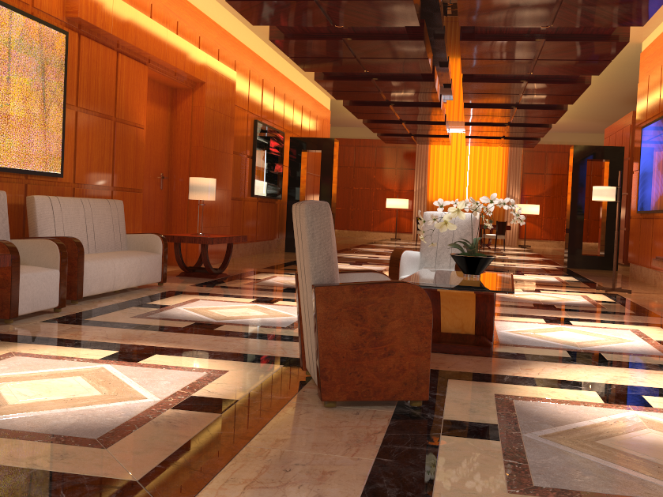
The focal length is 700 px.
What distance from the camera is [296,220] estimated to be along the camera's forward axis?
3600mm

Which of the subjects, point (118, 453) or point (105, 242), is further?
point (105, 242)

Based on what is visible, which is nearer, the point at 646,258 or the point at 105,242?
the point at 105,242

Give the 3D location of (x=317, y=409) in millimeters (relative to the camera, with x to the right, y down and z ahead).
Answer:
(-65, 741, 3248)

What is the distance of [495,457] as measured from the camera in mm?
2697

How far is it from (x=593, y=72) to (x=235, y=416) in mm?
9526

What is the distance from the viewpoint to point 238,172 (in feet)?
40.9

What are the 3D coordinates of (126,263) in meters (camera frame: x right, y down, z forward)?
(-2.02, 0.15, 6.96)

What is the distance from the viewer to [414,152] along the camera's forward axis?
2608 cm

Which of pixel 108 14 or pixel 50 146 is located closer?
pixel 50 146

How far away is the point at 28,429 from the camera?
9.24 feet

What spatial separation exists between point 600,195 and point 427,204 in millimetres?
16626

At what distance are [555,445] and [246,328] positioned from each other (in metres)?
2.95

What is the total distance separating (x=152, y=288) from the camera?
7.66 metres

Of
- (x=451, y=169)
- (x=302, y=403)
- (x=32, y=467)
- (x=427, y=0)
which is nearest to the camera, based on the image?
(x=32, y=467)

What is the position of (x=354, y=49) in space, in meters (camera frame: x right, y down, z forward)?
(0.33, -2.88, 10.06)

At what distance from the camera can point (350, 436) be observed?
9.44 feet

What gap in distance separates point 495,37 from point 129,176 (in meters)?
5.04

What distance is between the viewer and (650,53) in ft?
37.6

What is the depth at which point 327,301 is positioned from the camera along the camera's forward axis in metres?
3.20

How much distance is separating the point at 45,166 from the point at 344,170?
66.3 ft

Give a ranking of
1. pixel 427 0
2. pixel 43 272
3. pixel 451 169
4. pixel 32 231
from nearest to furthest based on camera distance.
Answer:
pixel 43 272, pixel 32 231, pixel 427 0, pixel 451 169

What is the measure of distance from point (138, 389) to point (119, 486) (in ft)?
3.96
